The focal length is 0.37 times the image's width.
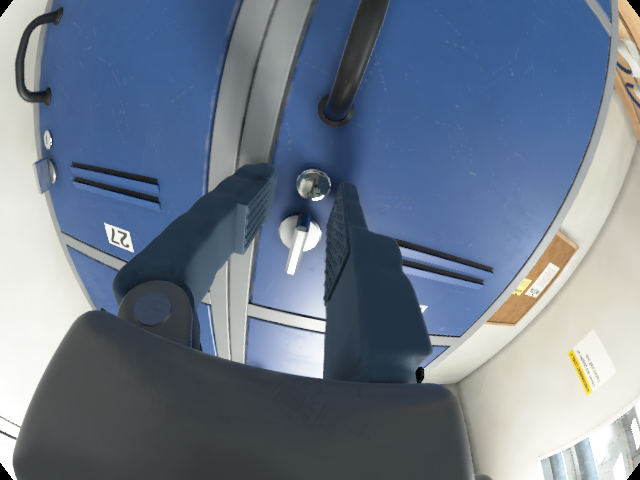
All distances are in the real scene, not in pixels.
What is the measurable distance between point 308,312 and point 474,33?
26.1 cm

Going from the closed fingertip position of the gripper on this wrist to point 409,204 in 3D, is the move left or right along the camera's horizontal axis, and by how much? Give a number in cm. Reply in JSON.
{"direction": "right", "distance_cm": 5.4}

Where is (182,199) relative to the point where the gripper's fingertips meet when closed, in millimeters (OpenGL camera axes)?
(-111, 9, -12)

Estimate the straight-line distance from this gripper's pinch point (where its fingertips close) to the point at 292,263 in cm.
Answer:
4.5

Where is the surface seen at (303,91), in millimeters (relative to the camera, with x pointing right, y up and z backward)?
(-9, 84, -114)

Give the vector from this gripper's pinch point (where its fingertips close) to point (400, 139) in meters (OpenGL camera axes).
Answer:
(0.041, 0.039, 0.016)

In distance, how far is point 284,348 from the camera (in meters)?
0.260

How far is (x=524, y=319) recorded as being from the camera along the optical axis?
992 millimetres

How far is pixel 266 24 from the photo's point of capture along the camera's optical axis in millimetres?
91

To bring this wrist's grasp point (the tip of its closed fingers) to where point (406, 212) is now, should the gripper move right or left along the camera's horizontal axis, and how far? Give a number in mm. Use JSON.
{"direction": "right", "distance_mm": 52}

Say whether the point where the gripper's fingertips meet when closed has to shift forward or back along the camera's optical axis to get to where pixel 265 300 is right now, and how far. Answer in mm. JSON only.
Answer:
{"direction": "forward", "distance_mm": 68}

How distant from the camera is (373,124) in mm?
123

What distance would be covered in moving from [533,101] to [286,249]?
22.2 centimetres

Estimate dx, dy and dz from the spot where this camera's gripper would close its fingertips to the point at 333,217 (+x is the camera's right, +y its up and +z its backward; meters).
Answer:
(0.000, -0.010, 0.013)

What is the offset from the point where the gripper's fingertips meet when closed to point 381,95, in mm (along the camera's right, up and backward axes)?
(28, 60, 30)

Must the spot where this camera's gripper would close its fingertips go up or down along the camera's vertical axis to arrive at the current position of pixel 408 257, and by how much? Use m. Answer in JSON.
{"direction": "down", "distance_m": 0.036}

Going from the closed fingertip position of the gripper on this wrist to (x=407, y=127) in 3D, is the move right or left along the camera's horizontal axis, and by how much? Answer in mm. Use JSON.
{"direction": "right", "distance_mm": 45}

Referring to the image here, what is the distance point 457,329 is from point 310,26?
0.316 meters

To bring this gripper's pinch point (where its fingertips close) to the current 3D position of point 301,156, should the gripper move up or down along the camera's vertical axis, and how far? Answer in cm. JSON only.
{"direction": "up", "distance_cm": 2.9}

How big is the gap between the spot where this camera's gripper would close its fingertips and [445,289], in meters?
0.140
